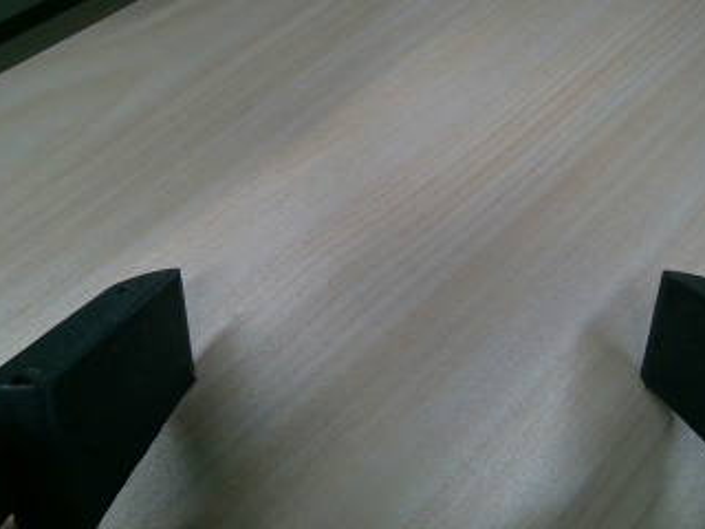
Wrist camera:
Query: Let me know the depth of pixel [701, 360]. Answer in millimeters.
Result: 89 millimeters
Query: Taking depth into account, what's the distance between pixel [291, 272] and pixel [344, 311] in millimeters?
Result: 24 millimeters
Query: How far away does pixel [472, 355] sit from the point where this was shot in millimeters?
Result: 149 millimeters
